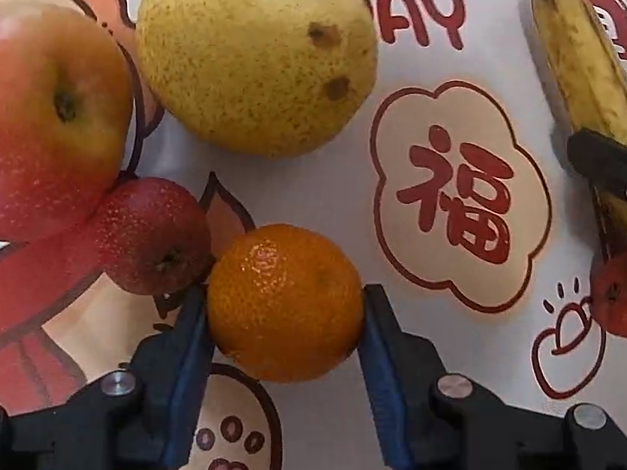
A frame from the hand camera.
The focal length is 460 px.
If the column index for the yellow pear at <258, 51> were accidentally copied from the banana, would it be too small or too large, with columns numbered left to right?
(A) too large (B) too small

(A) too large

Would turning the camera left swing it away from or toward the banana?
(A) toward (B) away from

(B) away from

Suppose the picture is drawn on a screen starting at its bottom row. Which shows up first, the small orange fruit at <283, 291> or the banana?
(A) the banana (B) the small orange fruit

(B) the small orange fruit

